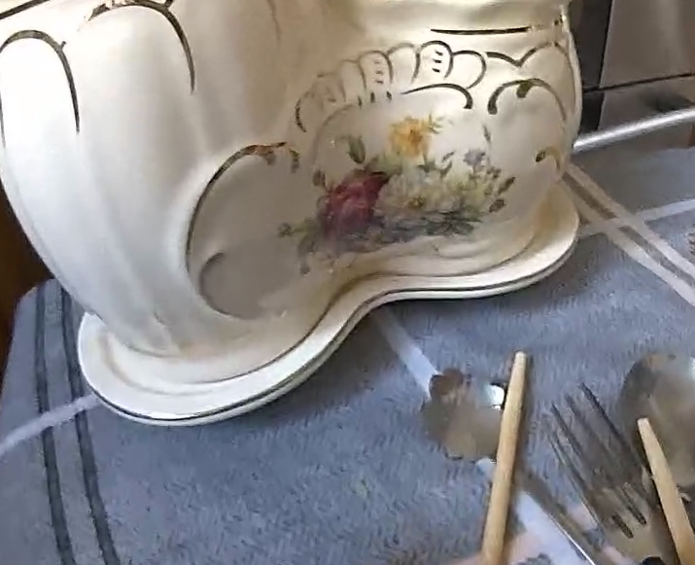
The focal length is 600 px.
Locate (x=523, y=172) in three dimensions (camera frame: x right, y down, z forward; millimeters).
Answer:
(49, -33, 165)

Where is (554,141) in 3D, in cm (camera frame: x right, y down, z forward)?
(5.7, -4.3, 16.4)

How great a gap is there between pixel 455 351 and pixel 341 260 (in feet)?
0.172

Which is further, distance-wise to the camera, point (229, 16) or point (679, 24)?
point (679, 24)

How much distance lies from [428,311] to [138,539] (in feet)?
0.407

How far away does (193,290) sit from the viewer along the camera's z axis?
142 mm

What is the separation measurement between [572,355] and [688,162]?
175 mm

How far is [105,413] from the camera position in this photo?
0.196 m

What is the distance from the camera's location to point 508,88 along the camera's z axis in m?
0.148

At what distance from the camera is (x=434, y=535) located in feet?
0.485

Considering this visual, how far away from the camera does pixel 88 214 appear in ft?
0.406

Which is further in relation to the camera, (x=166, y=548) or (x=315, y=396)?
(x=315, y=396)

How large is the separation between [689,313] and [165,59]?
19.6 centimetres

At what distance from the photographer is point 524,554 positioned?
0.459 ft

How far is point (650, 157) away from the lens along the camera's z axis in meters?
0.294

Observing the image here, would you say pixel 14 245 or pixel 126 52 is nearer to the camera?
pixel 126 52

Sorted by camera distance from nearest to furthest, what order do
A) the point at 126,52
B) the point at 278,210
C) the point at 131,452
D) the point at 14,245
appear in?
the point at 126,52 < the point at 278,210 < the point at 131,452 < the point at 14,245

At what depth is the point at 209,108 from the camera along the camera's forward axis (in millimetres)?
118

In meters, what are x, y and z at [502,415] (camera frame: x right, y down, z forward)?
(0.047, 0.040, 0.173)

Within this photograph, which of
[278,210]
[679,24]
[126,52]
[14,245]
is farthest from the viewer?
[679,24]

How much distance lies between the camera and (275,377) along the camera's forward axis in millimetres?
168

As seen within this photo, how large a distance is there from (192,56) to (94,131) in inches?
0.94
